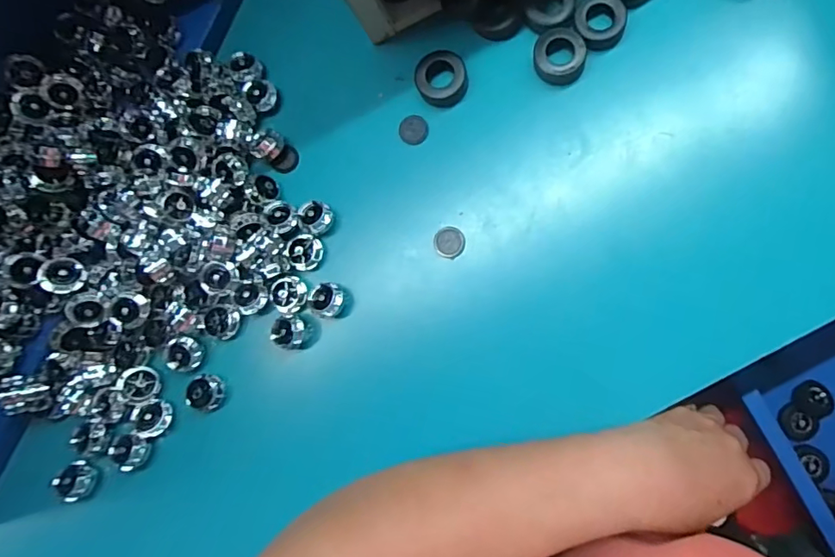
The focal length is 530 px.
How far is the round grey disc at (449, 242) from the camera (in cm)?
38.1
